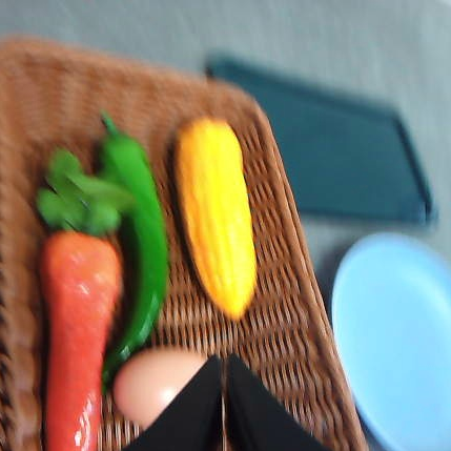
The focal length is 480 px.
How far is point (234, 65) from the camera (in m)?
0.459
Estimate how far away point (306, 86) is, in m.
0.507
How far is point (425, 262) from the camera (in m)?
0.478
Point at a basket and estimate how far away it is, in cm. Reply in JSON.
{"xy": [42, 91], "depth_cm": 29.8}
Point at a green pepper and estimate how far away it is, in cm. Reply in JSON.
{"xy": [124, 160], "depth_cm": 30.1}
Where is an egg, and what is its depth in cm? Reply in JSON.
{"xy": [149, 381], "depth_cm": 24.7}
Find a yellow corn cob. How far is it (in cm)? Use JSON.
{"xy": [210, 178], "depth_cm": 31.4}
